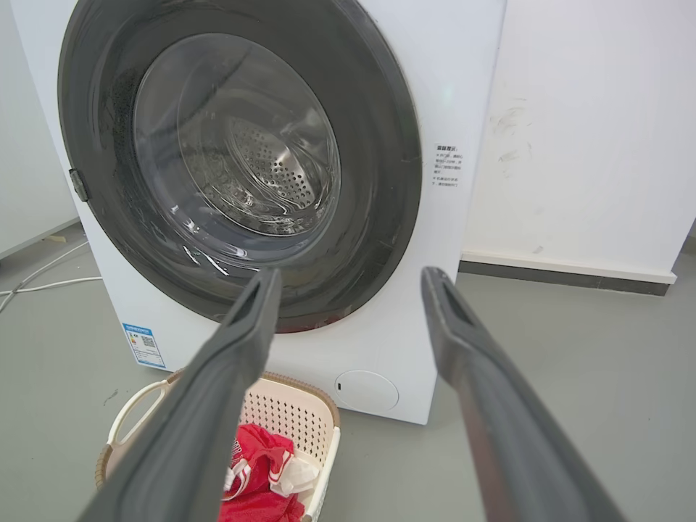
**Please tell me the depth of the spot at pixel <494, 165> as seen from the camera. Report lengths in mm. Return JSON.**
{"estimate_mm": 966}

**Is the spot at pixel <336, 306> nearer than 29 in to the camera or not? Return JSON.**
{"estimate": true}

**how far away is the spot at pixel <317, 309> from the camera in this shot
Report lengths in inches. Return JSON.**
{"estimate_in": 19.7}

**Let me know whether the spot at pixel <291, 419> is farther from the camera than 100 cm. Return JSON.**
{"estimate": false}

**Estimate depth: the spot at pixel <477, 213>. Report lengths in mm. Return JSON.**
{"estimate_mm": 1031}

